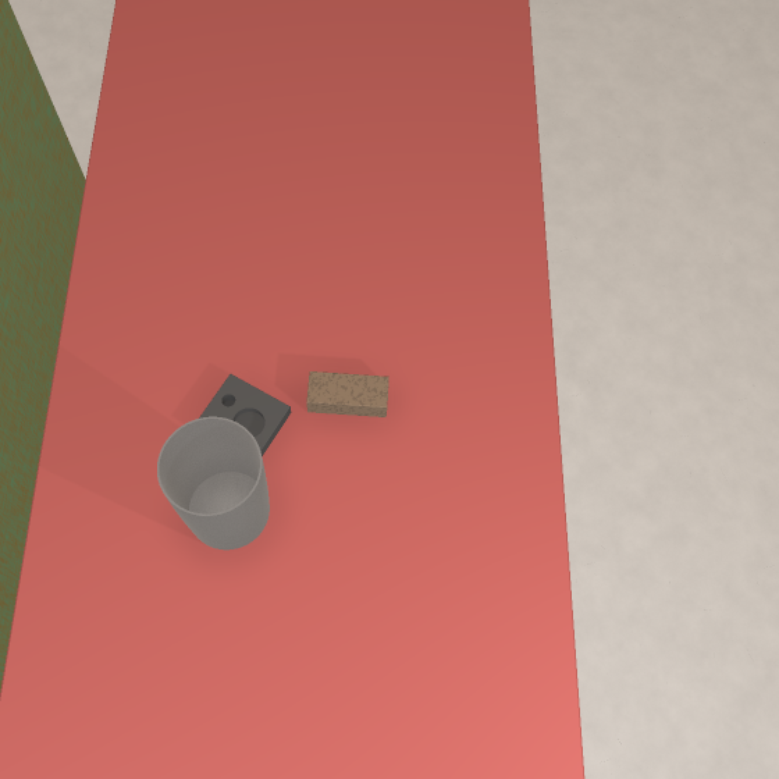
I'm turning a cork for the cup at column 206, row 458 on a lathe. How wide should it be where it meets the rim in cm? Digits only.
9.3

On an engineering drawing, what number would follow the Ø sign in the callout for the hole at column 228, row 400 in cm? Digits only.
1.5

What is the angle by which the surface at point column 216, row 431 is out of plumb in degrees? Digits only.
1

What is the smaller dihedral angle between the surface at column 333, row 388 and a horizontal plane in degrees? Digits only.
0

